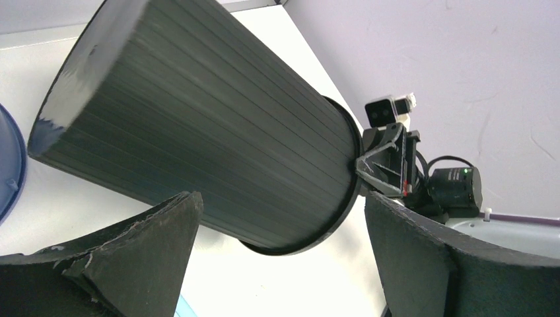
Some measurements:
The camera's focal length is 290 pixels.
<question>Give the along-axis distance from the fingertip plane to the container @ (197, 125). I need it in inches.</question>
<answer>3.0</answer>
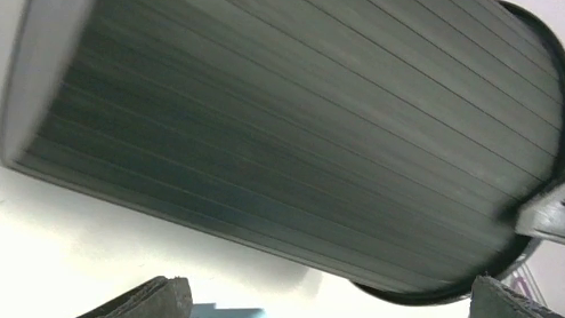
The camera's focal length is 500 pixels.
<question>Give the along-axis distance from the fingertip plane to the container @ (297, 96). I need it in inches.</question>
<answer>3.4</answer>
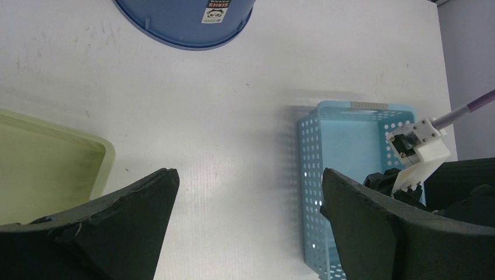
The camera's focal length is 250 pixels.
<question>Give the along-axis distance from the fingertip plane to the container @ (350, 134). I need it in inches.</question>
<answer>10.5</answer>
